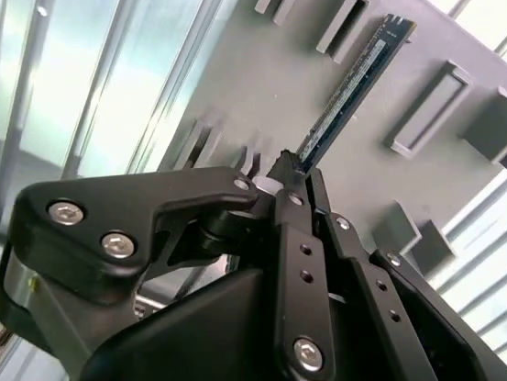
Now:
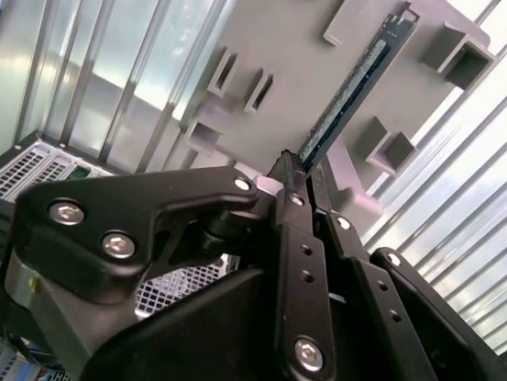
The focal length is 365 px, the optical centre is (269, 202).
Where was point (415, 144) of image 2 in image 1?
[446, 233]
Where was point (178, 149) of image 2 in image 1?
hidden
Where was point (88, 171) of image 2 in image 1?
hidden
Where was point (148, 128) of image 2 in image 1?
hidden
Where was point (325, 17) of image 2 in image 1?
[334, 81]
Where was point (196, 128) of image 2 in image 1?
hidden
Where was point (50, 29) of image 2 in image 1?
out of view
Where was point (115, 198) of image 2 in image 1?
on the gripper
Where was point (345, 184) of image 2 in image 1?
hidden
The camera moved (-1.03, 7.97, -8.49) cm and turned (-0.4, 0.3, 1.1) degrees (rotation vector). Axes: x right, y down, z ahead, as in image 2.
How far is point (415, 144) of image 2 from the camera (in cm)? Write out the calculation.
In image 1: (446, 233)
Lens distortion: small
Without the rotation = (446, 233) rotated by (0.4, -0.3, -1.1) degrees = (444, 227)
Disparity in y = 227 - 144 = 83 px
Pixels from centre = 227 - 202 = 25 px
Depth = (focal length * move down - pixels from centre * move ahead) / disparity = (365 * 7.97 - 25 * (-8.49)) / 83 = (2909.05 - (-212.25)) / 83 = 3121.3 / 83 = 37.6 cm
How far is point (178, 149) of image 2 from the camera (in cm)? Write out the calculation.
In image 1: hidden, so can't triangulate
Depth by eye ~ 37.5 cm
